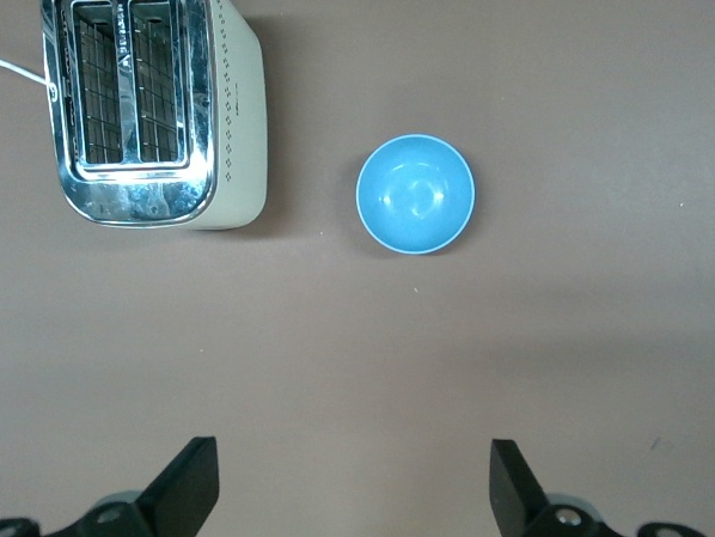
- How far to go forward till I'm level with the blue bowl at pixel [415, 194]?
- That'd be 41.3 cm.
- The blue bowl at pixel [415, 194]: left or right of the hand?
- Right for the blue bowl at pixel [415, 194].
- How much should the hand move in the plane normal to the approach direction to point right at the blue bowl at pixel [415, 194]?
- Move the gripper 4.9 cm right and 14.5 cm up.
